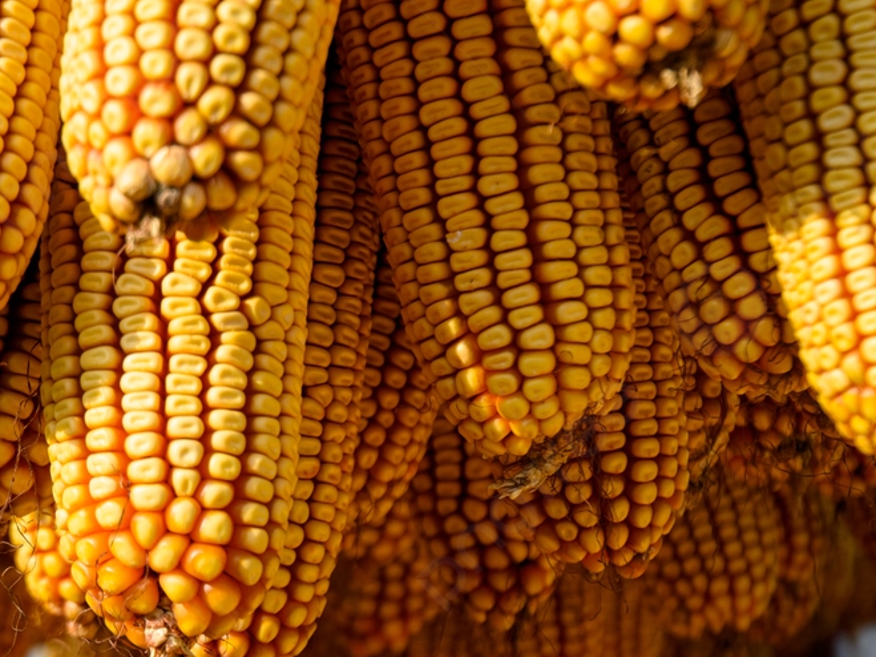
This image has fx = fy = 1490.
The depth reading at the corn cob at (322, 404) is 32.0 cm.
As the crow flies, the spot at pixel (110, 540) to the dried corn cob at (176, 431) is 2.4 cm.
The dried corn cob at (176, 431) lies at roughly 27.9 cm from the camera.
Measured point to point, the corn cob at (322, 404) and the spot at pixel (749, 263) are 9.2 cm apart.
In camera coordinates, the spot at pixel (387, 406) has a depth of 34.0 cm.
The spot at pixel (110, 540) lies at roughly 27.9 cm from the camera.
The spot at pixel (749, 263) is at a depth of 29.6 cm.
